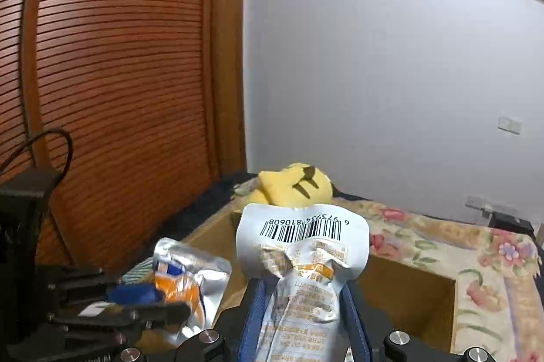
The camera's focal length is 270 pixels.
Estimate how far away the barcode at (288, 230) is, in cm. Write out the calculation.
Physical span ≈ 3.9 cm
Edge pixels: (260, 232), (340, 228)
Span in pixels = √((340 - 260)² + (232 - 228)²) = 80 px
Distance from the camera = focal length · physical span / span in pixels = 270 · 3.9 / 80 = 13.2 cm
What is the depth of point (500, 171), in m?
1.462
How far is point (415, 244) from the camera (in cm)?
93.7
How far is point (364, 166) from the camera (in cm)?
190.1
